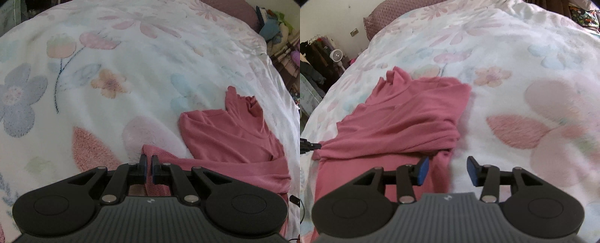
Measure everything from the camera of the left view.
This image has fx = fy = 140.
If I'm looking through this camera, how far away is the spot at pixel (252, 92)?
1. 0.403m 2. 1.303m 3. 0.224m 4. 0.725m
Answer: 1.
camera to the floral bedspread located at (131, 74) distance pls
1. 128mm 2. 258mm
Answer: 2.
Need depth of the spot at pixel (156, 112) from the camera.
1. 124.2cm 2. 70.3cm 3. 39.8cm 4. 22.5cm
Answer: 4.
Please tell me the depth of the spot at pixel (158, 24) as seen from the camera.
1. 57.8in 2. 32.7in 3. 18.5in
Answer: 3.
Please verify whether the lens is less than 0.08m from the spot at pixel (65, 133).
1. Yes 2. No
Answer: 2.
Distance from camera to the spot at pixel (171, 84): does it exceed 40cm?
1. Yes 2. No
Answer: 2.
